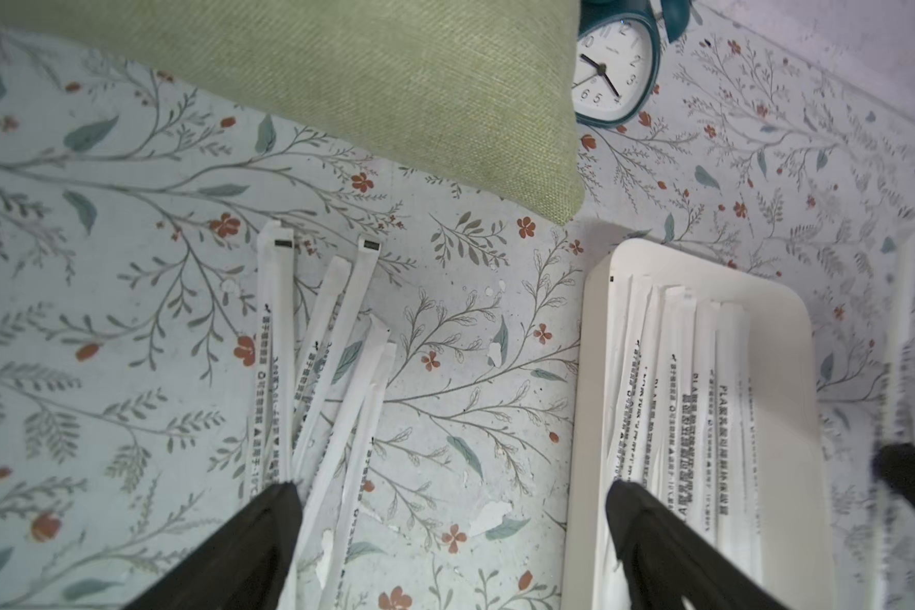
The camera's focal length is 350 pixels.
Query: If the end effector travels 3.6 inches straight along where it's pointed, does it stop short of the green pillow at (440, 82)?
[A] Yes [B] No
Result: [A]
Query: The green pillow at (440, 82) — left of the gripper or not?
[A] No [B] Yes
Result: [B]
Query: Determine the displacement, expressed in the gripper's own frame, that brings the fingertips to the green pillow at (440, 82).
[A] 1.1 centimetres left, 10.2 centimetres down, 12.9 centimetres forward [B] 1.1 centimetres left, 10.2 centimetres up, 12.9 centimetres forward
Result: [B]
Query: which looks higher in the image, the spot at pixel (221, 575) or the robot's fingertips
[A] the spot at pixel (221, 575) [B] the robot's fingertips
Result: [B]
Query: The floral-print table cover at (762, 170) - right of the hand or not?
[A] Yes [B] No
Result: [A]
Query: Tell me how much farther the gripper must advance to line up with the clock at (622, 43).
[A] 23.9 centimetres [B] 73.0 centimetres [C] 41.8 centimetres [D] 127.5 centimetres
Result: [A]
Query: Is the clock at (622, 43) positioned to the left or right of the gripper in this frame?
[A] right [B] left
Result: [A]
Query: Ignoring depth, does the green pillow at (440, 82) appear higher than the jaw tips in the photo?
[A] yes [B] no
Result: [A]
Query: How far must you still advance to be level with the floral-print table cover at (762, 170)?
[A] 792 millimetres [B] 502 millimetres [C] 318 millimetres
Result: [C]
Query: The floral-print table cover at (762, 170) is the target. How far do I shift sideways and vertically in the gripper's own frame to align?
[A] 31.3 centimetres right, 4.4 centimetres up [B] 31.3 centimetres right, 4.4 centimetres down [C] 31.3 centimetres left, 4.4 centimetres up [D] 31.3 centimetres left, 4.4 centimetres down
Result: [A]
